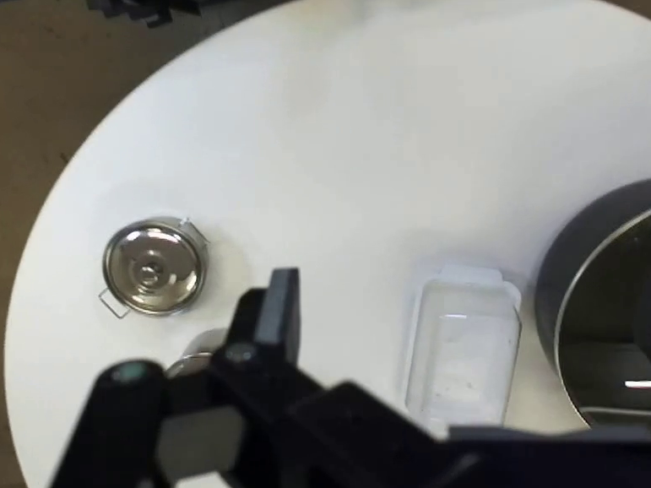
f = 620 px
**Question:** Along the viewing direction, how far away is the white round table located at <357, 138>? Round it. Say it as you would aloud.
**Answer:** fifty-nine centimetres

**Question:** Estimate the distance between the camera and point <526, 383>. Round it. Say it as you would aloud.
**Answer:** sixty-four centimetres

**Question:** Tell me the distance from the camera to point <435, 49>. Round it. Say it as you would aloud.
**Answer:** fifty-six centimetres

**Question:** Which has the lower depth value, point <515, 13> or point <397, 287>?
**Answer:** point <515, 13>

